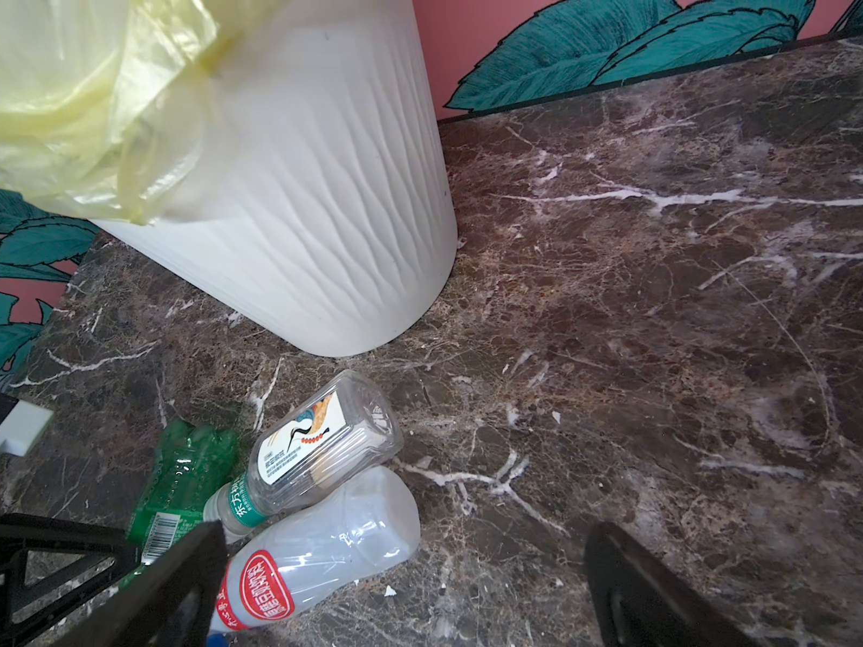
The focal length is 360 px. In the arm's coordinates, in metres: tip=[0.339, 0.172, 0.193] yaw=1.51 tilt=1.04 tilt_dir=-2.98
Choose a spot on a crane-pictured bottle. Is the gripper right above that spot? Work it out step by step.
Crane-pictured bottle: at (337, 434)
Spot straight below the gripper: (494, 555)
Gap right in the picture ≈ -0.084 m
Gap up in the picture ≈ 0.065 m
Picture right, in the arm's axes = (cos(yaw), sin(yaw)) = (cos(1.51), sin(1.51)) = (0.061, 0.998)
Picture up, in the arm's axes = (-sin(yaw), cos(yaw)) = (-0.998, 0.061)
Move = gap right × picture right + gap up × picture up = -0.084 × (0.061, 0.998) + 0.065 × (-0.998, 0.061) = (-0.070, -0.080) m
Goal = tip + move = (0.339, 0.172) + (-0.070, -0.080) = (0.269, 0.092) m
Length of the move = √((-0.070)² + (-0.080)²) = 0.106 m
Lined up (within 0.02 m)? 0.106 ≥ 0.02, so no
